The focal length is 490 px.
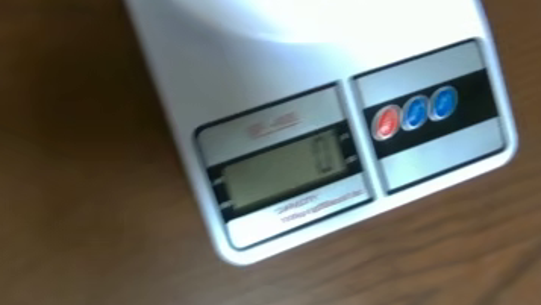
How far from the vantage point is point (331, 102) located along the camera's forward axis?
0.217m

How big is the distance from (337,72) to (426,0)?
0.180 feet

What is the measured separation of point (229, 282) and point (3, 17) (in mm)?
153

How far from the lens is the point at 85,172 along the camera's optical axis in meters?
0.215

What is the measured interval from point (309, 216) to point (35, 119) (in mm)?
126

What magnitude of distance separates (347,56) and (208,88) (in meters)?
0.063

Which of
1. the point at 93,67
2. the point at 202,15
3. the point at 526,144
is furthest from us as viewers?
the point at 526,144

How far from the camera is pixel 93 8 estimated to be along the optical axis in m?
0.226

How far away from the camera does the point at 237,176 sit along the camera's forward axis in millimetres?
207

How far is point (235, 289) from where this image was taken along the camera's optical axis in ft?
0.718

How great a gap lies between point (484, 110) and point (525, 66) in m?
0.050

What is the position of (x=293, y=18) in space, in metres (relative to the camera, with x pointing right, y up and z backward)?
(0.009, 0.054, -0.207)

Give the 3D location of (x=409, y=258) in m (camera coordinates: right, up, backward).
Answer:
(0.067, -0.052, -0.235)

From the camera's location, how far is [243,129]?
0.682 ft

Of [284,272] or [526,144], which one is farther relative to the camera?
[526,144]

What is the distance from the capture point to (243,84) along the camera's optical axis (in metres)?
0.209

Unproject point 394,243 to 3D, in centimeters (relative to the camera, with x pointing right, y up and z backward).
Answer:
(6.0, -4.4, -23.4)

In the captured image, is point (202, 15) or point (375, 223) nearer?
point (202, 15)

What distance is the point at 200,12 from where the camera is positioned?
200 mm

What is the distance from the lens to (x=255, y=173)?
8.22 inches

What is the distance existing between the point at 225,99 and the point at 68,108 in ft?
0.231

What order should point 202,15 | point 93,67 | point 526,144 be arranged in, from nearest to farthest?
point 202,15 → point 93,67 → point 526,144
